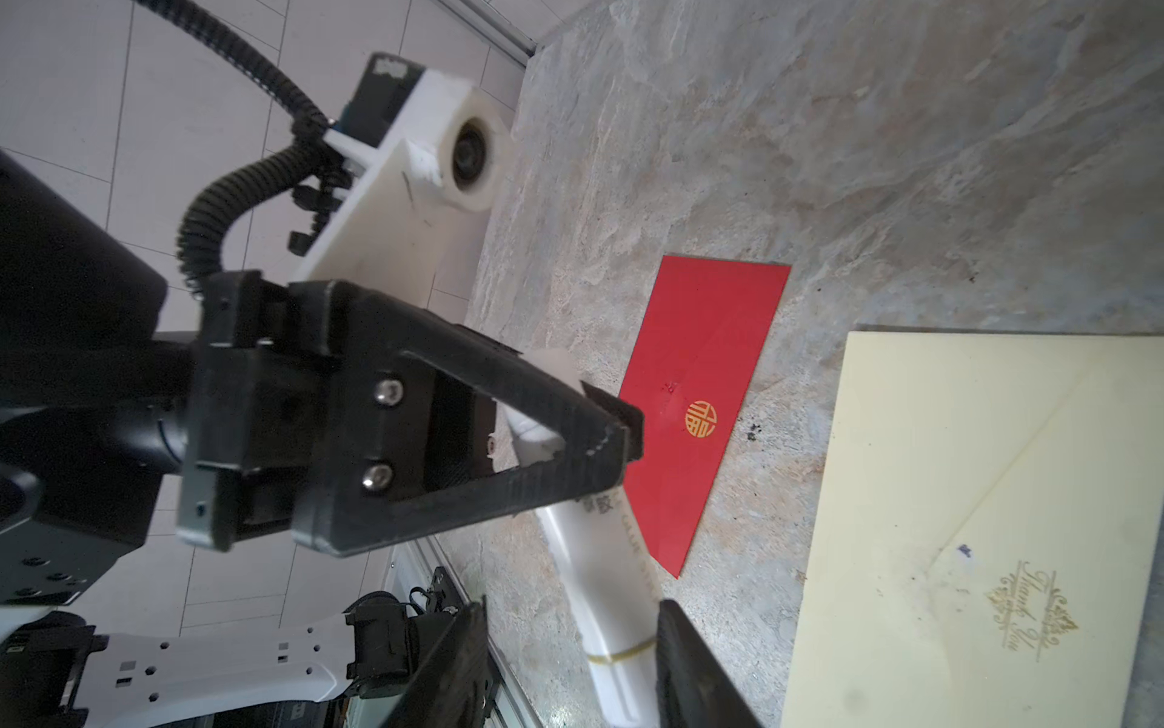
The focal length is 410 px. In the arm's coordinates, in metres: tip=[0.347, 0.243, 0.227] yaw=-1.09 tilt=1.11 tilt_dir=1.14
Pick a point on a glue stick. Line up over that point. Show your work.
Glue stick: pixel (599, 568)
Where the gripper would land: (593, 617)
Error right in the image ≈ 0.003 m
Error up in the image ≈ 0.011 m
Image right, in the arm's axes = (cos(yaw), sin(yaw)) = (cos(-1.09), sin(-1.09)) = (0.462, -0.887)
Image up, in the arm's axes = (-sin(yaw), cos(yaw)) = (0.887, 0.462)
Move = error right * image right + error up * image up = 0.003 * (0.462, -0.887) + 0.011 * (0.887, 0.462) = (0.011, 0.002) m
New position = tip + move = (0.347, 0.243) + (0.011, 0.002) = (0.358, 0.245) m
Distance to move = sqrt(0.011^2 + 0.002^2) = 0.011 m
Lined up already (within 0.02 m)? 0.011 < 0.02, so yes
